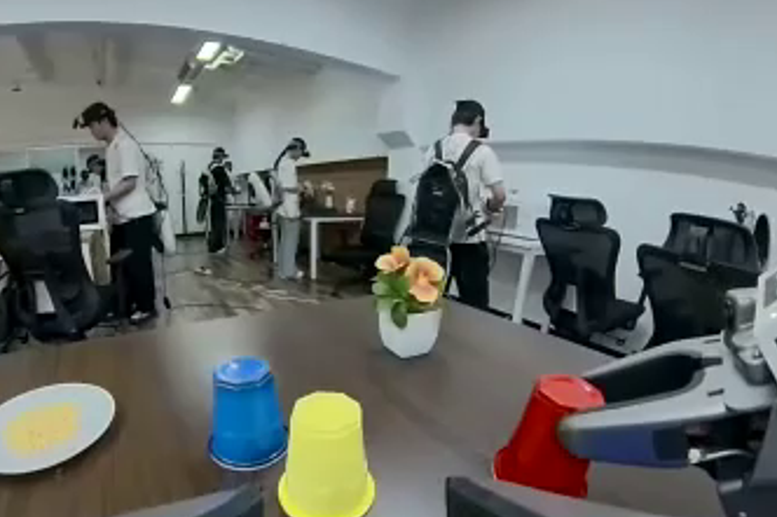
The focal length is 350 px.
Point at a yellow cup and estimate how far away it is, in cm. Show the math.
Pixel: (326, 487)
Endpoints: (289, 460), (366, 460)
Span in pixels = 366 - 289 = 77 px
Real span ≈ 5.3 cm
Distance from the camera = focal length × real span / span in pixels = 350 × 5.3 / 77 = 24.1 cm
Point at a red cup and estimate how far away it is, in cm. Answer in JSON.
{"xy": [534, 459], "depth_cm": 20.6}
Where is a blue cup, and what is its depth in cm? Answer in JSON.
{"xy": [246, 438], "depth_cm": 27.4}
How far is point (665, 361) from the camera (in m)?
0.191
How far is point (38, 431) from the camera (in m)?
0.272
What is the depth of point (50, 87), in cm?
337.8
